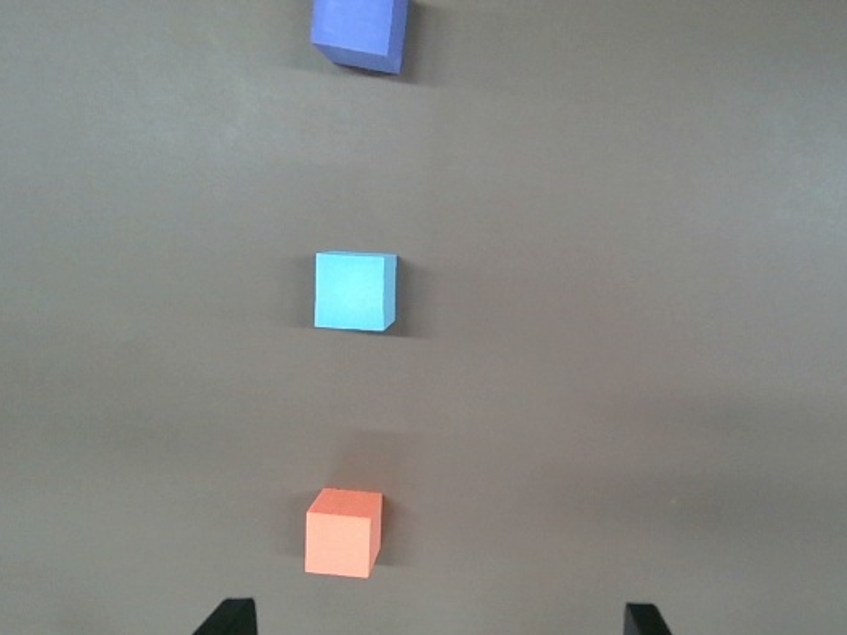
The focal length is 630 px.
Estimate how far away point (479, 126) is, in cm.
54.3
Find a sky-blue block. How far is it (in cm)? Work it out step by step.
Pixel: (357, 282)
Edges: (353, 328), (356, 253)
Span in the image = sqrt((356 - 353)**2 + (328 - 253)**2) = 75 px
Real span ~ 6.2 cm
Depth = focal length * real span / span in the image = 630 * 6.2 / 75 = 52.1 cm
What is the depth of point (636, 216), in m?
0.561
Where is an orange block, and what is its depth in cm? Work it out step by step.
Pixel: (342, 519)
Edges: (341, 575), (345, 491)
Span in the image = sqrt((345 - 341)**2 + (575 - 491)**2) = 84 px
Real span ~ 8.0 cm
Depth = focal length * real span / span in the image = 630 * 8.0 / 84 = 60.0 cm
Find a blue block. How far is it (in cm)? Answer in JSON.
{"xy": [360, 33], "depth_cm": 47.5}
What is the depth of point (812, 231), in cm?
56.2
